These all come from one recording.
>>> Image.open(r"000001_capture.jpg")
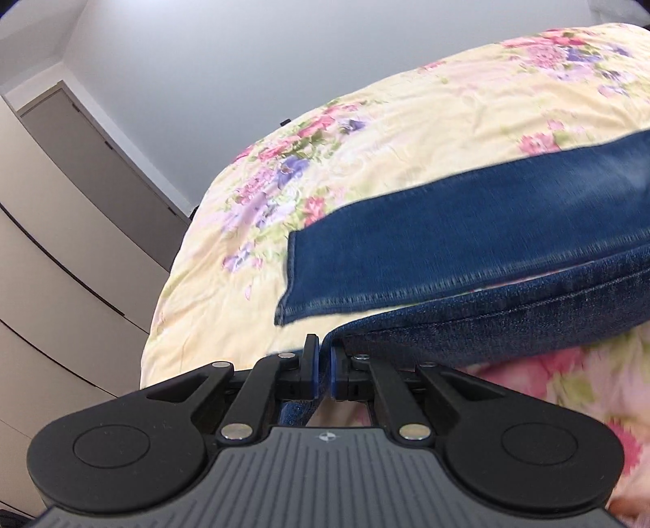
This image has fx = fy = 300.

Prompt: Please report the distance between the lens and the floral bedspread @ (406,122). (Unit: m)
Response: Depth: 0.53m.

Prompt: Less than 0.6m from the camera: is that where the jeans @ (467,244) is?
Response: yep

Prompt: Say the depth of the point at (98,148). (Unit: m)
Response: 1.84m or so.

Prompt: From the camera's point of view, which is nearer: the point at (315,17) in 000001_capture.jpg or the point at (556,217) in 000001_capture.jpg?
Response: The point at (556,217) in 000001_capture.jpg.

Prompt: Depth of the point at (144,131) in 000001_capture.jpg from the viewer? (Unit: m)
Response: The point at (144,131) in 000001_capture.jpg sits about 2.09m away.

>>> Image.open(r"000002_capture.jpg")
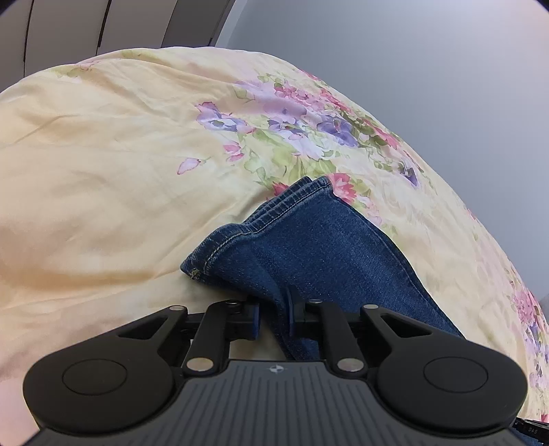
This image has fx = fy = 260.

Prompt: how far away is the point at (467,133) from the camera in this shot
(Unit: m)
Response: It's roughly 1.28m from the lens.

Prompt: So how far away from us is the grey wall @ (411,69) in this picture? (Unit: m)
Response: The depth is 1.32m.

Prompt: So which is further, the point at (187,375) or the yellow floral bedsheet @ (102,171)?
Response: Looks like the yellow floral bedsheet @ (102,171).

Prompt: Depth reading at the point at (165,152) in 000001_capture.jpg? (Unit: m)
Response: About 2.27m from the camera.

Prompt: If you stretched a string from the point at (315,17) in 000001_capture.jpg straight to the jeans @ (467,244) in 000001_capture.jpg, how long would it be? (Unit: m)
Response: Around 1.86m.

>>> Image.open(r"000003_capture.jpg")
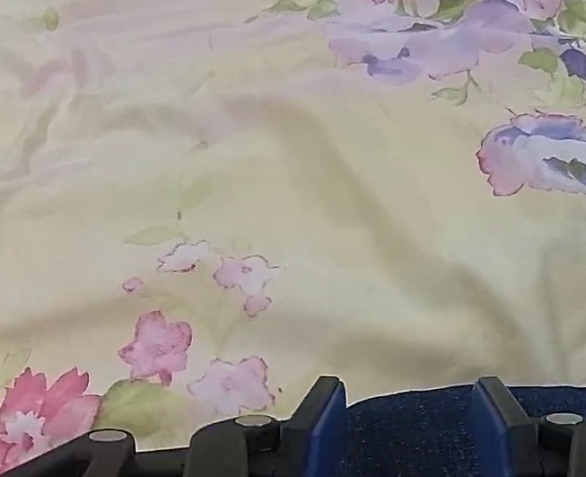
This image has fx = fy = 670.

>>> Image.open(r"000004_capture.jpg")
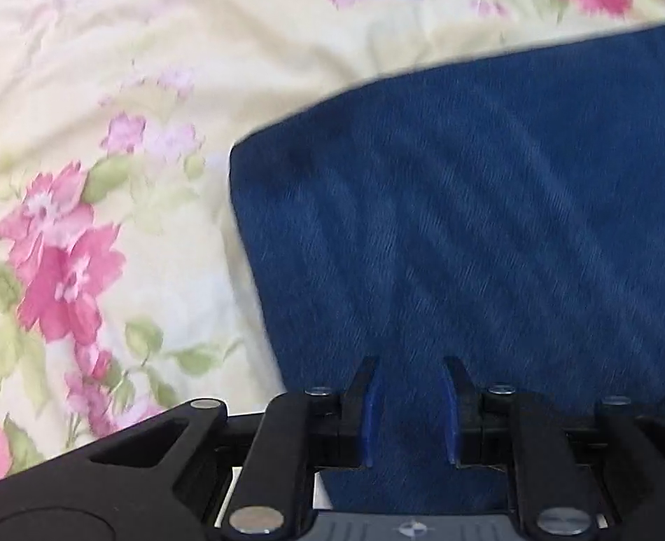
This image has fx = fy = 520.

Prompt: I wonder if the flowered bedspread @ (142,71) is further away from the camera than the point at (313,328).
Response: yep

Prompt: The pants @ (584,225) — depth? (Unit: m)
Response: Depth: 0.21m.

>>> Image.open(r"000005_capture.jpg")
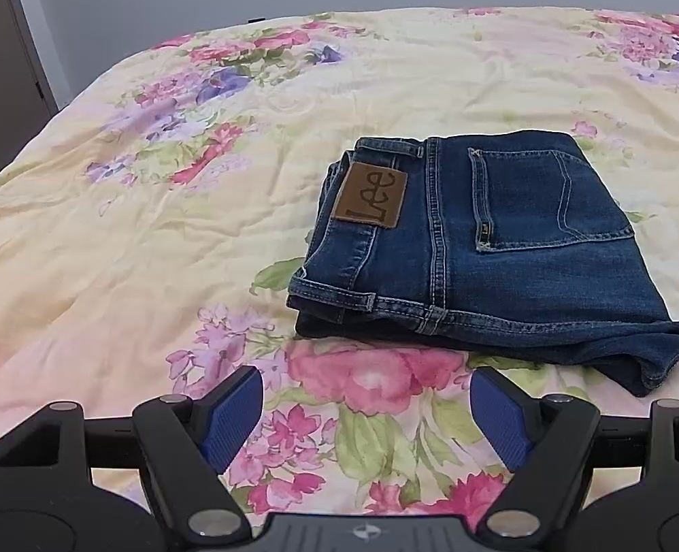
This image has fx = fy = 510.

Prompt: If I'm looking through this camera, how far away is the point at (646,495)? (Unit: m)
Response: The camera is 0.06m from the point at (646,495).

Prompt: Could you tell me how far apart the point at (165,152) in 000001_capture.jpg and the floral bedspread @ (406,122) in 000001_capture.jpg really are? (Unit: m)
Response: About 2.47m, straight-line.

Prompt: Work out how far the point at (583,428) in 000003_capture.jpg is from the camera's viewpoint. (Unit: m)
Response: The point at (583,428) in 000003_capture.jpg sits about 0.10m away.

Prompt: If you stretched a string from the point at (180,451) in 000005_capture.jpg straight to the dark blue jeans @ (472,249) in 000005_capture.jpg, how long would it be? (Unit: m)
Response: Around 0.30m.

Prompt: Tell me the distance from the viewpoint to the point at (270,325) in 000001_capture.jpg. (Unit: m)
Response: About 0.37m from the camera.

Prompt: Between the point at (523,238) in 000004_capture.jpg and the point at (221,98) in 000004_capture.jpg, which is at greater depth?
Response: That would be the point at (221,98) in 000004_capture.jpg.

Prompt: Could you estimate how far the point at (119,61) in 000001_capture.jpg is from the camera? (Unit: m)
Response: About 1.54m from the camera.

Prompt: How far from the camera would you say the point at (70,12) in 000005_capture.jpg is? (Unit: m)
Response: Roughly 2.22m from the viewpoint.

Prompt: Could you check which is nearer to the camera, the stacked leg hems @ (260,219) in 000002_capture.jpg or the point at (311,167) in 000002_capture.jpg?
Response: The closer one is the stacked leg hems @ (260,219) in 000002_capture.jpg.

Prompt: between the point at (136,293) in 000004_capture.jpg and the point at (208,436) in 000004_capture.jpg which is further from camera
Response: The more distant is the point at (136,293) in 000004_capture.jpg.

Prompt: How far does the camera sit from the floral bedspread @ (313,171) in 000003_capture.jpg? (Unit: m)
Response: 0.33m or so.

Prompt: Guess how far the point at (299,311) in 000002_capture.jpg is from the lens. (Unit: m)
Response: About 0.10m.

